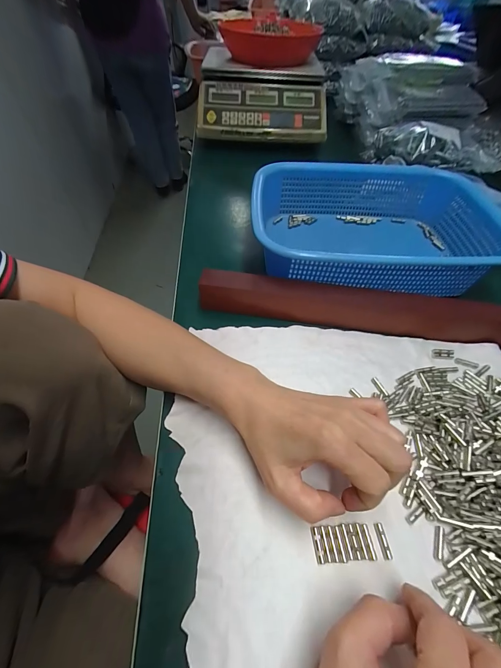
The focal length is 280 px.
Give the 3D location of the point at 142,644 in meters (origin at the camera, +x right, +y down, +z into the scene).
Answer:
(-0.063, 0.180, 0.164)

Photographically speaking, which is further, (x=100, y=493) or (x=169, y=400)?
(x=100, y=493)

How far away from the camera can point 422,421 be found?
0.791ft

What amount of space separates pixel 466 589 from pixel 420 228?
16.78 inches

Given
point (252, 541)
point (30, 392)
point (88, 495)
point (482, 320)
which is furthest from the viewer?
point (88, 495)

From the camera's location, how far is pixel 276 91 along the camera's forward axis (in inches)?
22.43

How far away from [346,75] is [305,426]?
2.668ft

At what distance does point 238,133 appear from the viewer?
552 mm

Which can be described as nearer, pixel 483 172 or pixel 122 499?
pixel 122 499

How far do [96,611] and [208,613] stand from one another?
0.818ft

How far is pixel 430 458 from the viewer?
22.5cm

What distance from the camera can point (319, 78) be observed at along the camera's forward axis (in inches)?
22.39

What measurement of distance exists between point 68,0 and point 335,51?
107.6cm

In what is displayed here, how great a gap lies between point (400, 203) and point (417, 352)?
260mm

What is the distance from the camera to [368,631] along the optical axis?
0.142 m

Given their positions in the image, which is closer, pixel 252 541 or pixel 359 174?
pixel 252 541

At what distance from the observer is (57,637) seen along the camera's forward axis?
0.294m

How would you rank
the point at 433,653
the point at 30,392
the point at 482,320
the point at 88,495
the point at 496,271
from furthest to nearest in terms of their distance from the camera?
the point at 88,495 > the point at 496,271 > the point at 482,320 > the point at 30,392 > the point at 433,653

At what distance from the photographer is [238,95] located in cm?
56.7

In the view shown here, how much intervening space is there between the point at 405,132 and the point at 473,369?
40.2 cm

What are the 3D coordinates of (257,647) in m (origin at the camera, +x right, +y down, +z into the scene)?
(0.004, 0.181, 0.163)

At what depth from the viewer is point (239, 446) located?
0.760ft

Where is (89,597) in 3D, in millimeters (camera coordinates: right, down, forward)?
(-185, 303, 325)
